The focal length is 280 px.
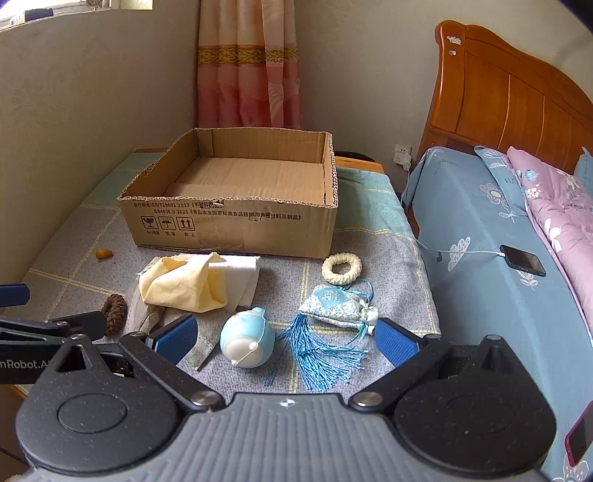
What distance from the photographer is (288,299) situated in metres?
0.287

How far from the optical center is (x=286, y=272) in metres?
0.313

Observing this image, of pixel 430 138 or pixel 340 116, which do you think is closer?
pixel 430 138

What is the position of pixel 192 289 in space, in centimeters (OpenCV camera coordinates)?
(-7.9, 2.9, 21.9)

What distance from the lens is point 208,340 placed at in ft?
0.760

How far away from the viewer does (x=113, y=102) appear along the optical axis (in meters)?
0.425

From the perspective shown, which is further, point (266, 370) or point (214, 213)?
point (214, 213)

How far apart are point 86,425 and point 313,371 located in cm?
21.3

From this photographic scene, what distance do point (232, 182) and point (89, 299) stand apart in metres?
0.271

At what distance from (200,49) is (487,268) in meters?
1.054

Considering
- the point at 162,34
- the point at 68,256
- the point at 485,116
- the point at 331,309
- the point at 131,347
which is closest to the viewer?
the point at 131,347

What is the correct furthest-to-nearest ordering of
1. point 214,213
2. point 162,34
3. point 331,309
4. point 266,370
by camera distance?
point 162,34 → point 214,213 → point 331,309 → point 266,370

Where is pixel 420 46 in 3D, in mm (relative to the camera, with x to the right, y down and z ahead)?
(589, -922, 857)

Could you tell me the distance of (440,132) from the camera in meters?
0.958

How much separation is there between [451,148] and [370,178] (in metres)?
0.823

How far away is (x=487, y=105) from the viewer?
824 millimetres

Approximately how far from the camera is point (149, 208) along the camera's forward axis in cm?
28.0

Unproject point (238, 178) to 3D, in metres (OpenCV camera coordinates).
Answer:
(-0.080, -0.123, 0.429)

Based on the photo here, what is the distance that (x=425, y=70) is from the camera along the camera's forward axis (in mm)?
931

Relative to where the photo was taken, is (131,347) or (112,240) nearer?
(131,347)

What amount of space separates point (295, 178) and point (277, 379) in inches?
12.33

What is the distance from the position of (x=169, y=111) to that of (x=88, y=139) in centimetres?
34.1

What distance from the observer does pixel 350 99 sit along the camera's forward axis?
1098mm
